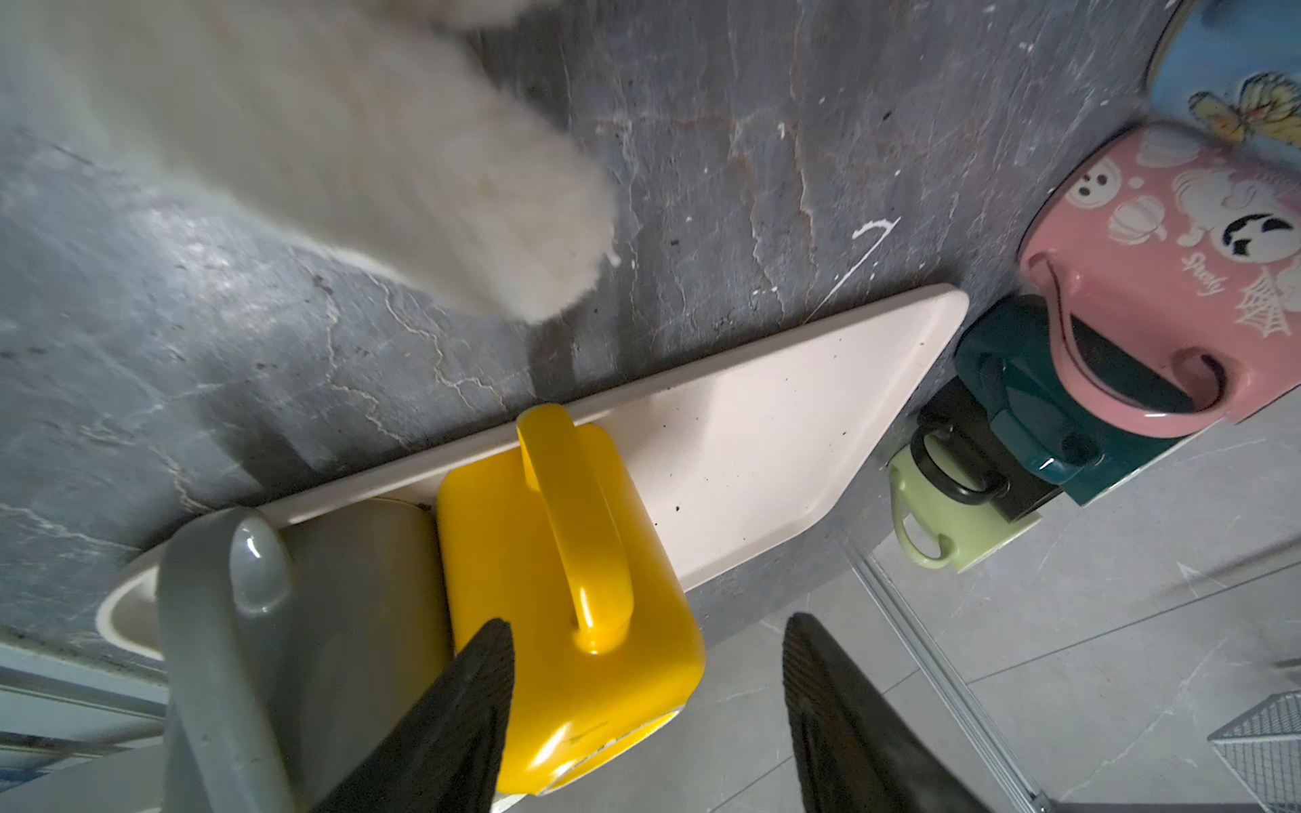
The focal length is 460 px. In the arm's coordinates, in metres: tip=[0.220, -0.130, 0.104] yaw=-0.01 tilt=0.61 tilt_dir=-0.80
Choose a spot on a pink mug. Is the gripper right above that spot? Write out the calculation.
Pink mug: pixel (1163, 241)
Going straight down, the gripper lands at: (516, 335)
Offset right in the picture ≈ 0.271 m
Offset up in the picture ≈ -0.010 m (as if seen from straight overhead; perspective puts the point's pixel above the landing spot)
Picture right, in the arm's axes = (cos(yaw), sin(yaw)) = (cos(-0.01), sin(-0.01)) = (1.000, -0.010)
Picture up, in the arm's axes = (-sin(yaw), cos(yaw)) = (0.010, 1.000)
Move = offset right × picture right + offset up × picture up = 0.271 × (1.000, -0.010) + (-0.010) × (0.010, 1.000) = (0.271, -0.013) m
Target = tip + move = (0.220, -0.130) + (0.271, -0.013) = (0.491, -0.143) m
Distance to move = √(0.271² + (-0.013)²) = 0.271 m
Lined up (within 0.02 m)? 0.271 ≥ 0.02, so no
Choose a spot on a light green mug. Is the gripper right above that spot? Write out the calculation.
Light green mug: pixel (969, 532)
Going straight down, the gripper lands at: (516, 335)
Offset right in the picture ≈ 0.305 m
Offset up in the picture ≈ -0.265 m
Picture right, in the arm's axes = (cos(yaw), sin(yaw)) = (cos(-0.01), sin(-0.01)) = (1.000, -0.010)
Picture up, in the arm's axes = (-sin(yaw), cos(yaw)) = (0.010, 1.000)
Move = offset right × picture right + offset up × picture up = 0.305 × (1.000, -0.010) + (-0.265) × (0.010, 1.000) = (0.302, -0.268) m
Target = tip + move = (0.220, -0.130) + (0.302, -0.268) = (0.522, -0.398) m
Distance to move = √(0.302² + (-0.268)²) = 0.404 m
Lined up (within 0.02 m)? 0.404 ≥ 0.02, so no
